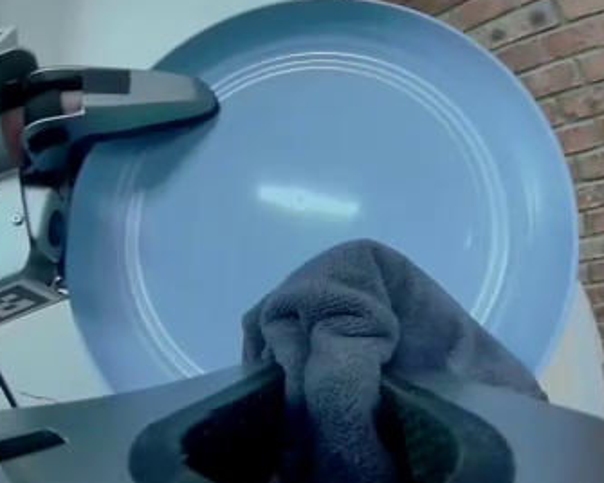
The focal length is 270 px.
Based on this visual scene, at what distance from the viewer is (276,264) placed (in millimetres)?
151

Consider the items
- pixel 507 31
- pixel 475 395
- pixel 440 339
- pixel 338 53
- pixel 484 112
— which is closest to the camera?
pixel 475 395

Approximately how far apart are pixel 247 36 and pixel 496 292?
20.9 cm

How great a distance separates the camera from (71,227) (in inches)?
5.38

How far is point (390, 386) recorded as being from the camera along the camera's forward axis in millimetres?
80

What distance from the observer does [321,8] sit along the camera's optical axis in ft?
0.431

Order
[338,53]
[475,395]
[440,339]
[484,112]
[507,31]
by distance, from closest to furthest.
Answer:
[475,395], [440,339], [484,112], [338,53], [507,31]

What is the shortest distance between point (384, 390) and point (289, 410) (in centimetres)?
3.6

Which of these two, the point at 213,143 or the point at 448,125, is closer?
the point at 448,125

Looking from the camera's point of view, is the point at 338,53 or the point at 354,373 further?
the point at 338,53

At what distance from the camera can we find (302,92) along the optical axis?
15.4cm

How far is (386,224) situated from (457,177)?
0.153ft

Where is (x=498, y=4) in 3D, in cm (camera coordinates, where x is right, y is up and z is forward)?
(37.0, 44.7, 33.2)

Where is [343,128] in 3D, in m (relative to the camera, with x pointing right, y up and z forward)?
(0.024, 0.066, 0.150)

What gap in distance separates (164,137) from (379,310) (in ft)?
0.514

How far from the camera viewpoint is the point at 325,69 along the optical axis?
15.0 centimetres

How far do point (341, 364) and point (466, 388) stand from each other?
0.040m

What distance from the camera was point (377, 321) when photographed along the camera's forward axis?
0.093m

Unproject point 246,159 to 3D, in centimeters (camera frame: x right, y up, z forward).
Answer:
(-3.4, 5.0, 16.0)

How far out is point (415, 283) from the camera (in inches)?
4.04

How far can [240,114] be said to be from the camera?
159mm

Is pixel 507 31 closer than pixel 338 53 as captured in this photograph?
No

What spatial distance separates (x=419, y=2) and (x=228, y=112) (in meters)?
0.572
